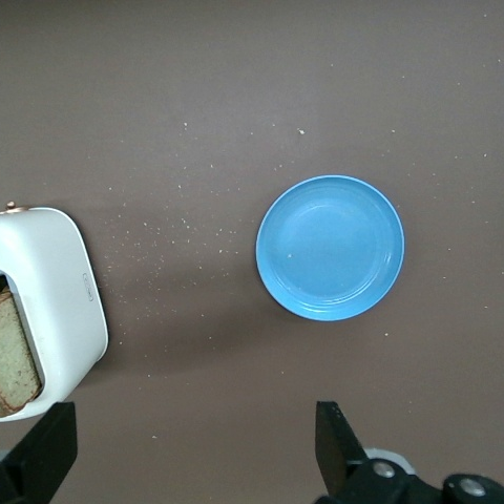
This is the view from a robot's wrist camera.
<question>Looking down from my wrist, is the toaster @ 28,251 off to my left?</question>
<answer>yep</answer>
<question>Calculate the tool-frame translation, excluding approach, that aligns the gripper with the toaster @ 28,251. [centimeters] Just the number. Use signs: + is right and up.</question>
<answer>[-19.1, 4.5]</answer>
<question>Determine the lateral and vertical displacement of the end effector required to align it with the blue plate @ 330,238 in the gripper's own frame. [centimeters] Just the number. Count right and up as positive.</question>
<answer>[15.7, 5.1]</answer>
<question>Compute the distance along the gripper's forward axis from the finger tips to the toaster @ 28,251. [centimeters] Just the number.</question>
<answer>26.0</answer>
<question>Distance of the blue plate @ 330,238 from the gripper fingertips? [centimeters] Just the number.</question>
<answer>43.4</answer>
